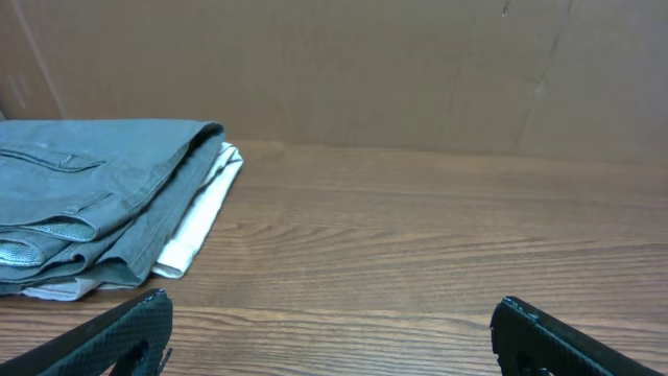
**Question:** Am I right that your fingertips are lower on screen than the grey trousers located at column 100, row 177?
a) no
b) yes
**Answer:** b

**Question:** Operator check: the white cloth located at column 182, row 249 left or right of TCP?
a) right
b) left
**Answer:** b

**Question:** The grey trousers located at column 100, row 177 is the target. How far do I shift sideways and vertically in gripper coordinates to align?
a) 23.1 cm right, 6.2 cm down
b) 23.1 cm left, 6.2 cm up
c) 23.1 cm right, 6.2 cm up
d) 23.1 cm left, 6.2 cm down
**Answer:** d

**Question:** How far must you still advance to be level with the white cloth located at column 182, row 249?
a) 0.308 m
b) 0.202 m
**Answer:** b

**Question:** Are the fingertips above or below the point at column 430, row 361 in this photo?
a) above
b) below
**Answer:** a

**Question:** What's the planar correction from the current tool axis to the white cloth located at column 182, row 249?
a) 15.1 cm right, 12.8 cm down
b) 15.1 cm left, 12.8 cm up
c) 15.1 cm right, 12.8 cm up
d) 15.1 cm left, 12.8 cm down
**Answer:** d

